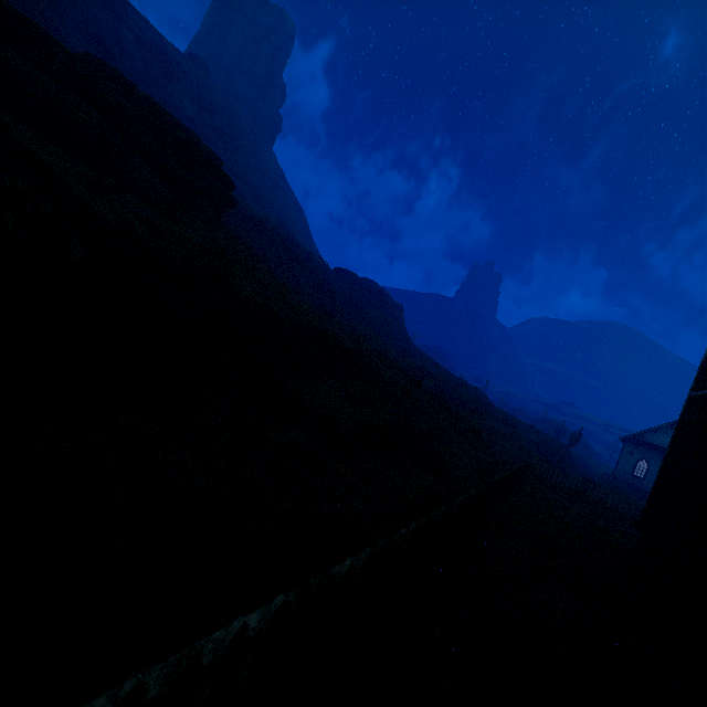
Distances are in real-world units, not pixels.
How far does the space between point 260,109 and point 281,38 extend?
45.8ft

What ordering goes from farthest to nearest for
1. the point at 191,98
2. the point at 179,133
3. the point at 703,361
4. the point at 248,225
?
the point at 191,98 > the point at 248,225 > the point at 179,133 > the point at 703,361

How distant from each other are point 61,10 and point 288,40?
52.9 m

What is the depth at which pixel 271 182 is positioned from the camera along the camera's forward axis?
54812 mm

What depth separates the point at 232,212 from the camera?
27.9m

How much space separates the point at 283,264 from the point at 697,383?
26147 millimetres

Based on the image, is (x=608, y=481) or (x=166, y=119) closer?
(x=166, y=119)

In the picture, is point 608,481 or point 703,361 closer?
point 703,361

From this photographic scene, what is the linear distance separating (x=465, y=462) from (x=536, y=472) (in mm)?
7079

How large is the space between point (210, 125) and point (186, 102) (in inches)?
221

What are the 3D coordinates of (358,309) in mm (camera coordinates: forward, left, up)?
(39062, -549, 4822)

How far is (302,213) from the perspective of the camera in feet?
225

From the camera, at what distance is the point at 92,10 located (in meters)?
28.9

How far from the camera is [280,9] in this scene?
63.8 metres

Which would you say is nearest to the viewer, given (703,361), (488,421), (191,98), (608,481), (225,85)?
(703,361)

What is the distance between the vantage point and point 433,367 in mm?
40312

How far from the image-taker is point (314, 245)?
212 feet

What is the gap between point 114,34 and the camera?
3005 centimetres

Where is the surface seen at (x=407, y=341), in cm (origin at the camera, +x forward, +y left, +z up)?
(4194, -636, 138)

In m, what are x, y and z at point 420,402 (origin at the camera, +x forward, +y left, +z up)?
(16.50, -3.12, -2.29)

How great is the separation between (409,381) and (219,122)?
150 feet

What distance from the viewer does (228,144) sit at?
46906 mm

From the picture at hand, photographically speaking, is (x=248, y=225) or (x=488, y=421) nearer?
(x=488, y=421)
